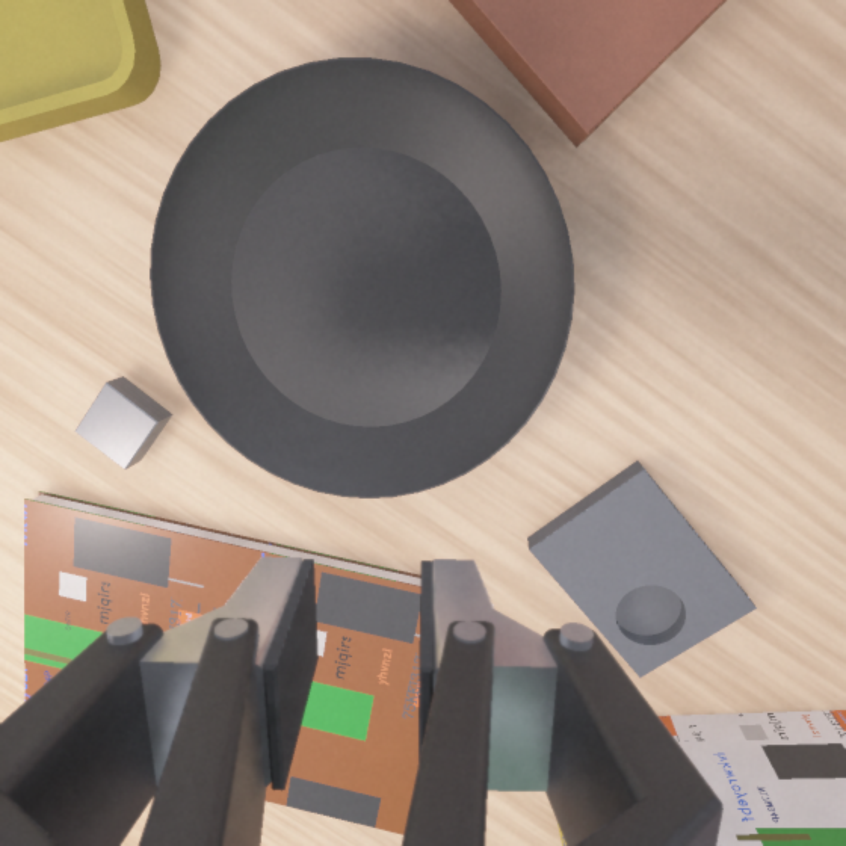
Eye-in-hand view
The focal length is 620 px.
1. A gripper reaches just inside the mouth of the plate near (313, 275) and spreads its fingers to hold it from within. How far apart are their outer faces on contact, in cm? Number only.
19.4
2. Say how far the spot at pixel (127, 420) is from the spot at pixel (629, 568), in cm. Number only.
26.8
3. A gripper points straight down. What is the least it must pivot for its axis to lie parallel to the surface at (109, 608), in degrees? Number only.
90
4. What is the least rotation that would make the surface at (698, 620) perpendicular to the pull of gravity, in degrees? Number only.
0
